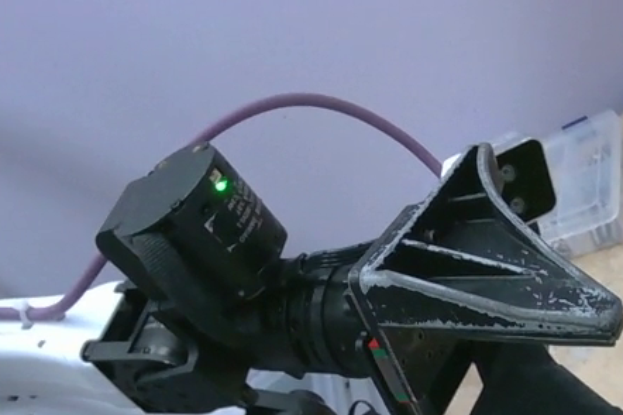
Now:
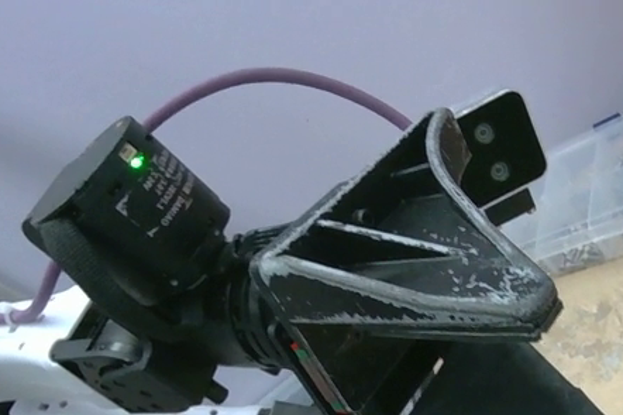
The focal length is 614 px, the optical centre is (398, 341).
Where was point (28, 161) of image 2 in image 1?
[0, 151]
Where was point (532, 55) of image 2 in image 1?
[503, 58]
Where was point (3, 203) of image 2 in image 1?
out of view
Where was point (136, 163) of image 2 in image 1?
moved
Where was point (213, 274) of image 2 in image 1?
moved
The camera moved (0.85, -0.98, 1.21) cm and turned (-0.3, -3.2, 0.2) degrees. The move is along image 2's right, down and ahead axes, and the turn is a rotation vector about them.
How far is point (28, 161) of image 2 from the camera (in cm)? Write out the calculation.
Match in image 1: (0, 151)
Lens distortion: too large to triangulate
Depth ≈ 58.7 cm
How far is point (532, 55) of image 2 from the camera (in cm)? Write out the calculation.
Match in image 1: (503, 58)
Lens distortion: small
Corrected for the turn = (503, 58) rotated by (0.3, 3.2, -0.2) degrees = (538, 50)
Disparity in x = 538 - 532 = 6 px, too small to triangulate
Depth ≈ 58.1 cm
